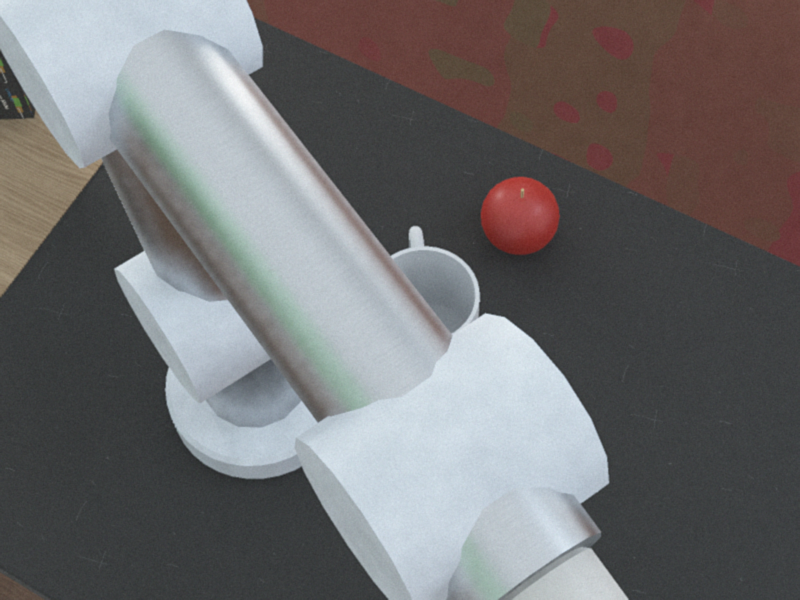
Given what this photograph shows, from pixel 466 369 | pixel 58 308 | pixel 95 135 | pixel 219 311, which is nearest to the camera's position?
pixel 466 369

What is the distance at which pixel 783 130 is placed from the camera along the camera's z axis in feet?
4.877

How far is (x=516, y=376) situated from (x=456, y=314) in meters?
0.467

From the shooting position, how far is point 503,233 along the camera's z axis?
109.1 centimetres

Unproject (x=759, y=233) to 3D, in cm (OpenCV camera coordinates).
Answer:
(44.0, -8.1, 166.3)

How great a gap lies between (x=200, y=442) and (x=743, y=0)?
724 millimetres

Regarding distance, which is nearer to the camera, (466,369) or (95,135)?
(466,369)

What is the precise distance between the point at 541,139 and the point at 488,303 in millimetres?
681

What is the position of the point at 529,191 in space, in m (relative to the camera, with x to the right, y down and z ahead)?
(0.104, -0.087, 1.092)

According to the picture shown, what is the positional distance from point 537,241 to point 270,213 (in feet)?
1.501

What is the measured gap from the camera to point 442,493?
0.616 metres

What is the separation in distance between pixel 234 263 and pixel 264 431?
367 millimetres

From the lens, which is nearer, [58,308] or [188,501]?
[188,501]

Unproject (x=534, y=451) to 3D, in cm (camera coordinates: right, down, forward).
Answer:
(6.2, 7.0, 62.8)

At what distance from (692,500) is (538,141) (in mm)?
813

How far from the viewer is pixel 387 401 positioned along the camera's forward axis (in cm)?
64.1

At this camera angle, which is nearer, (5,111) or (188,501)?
(188,501)

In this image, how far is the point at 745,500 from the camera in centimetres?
102.6

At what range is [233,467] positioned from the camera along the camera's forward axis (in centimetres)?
102.3

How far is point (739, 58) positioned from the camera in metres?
1.431

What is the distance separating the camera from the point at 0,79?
1156 mm

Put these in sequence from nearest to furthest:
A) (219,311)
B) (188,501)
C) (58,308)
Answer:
1. (219,311)
2. (188,501)
3. (58,308)

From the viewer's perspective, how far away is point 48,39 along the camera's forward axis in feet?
2.261
